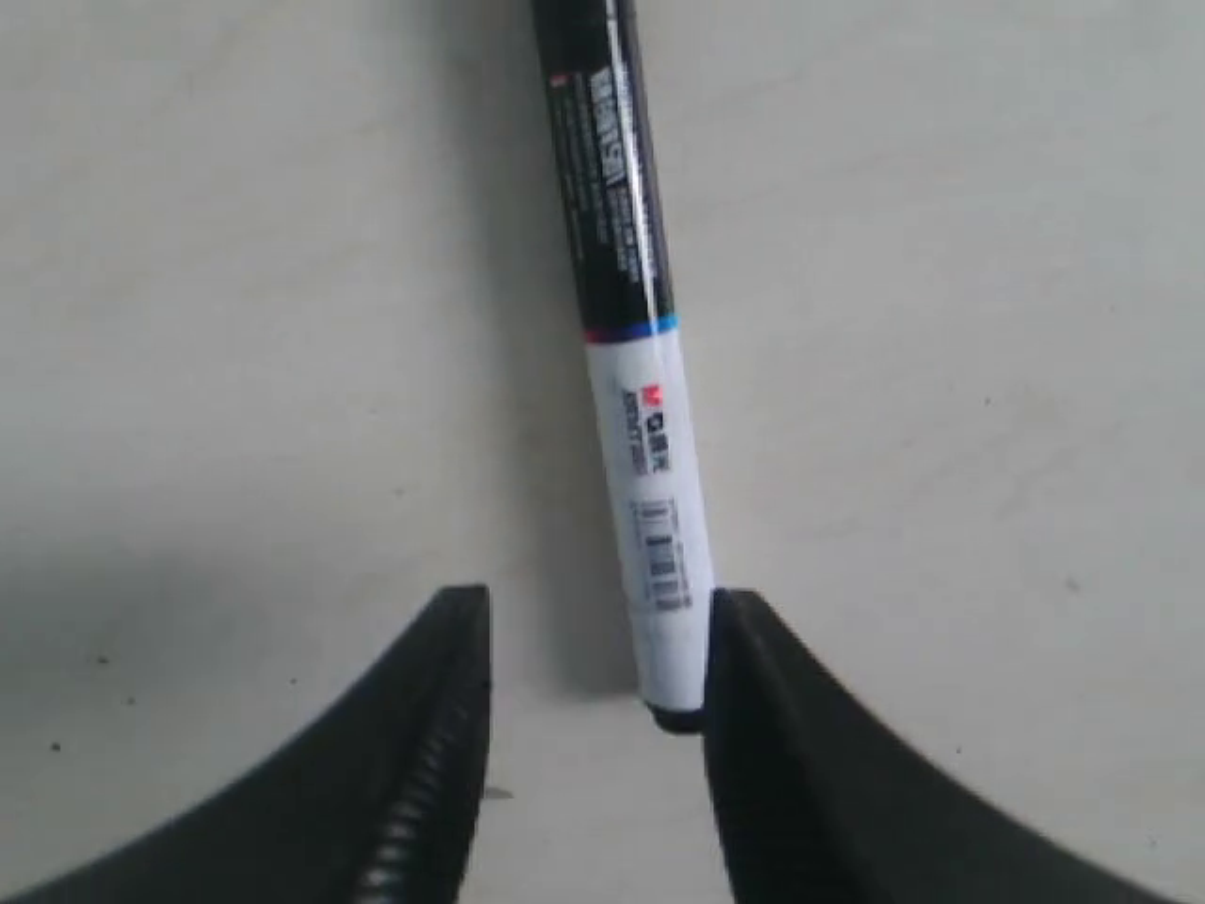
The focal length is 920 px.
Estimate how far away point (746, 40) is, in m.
0.140
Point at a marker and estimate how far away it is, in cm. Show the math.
Location: (646, 443)
Edge pixels: (588, 370), (681, 356)
Size in the image = √((681 - 588)² + (370 - 356)²) = 94 px
Physical size ≈ 1.5 cm
Distance from the camera = focal length × physical size / size in the image = 920 × 1.5 / 94 = 14.7 cm
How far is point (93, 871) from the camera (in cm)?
6.0
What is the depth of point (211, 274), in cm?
14.7
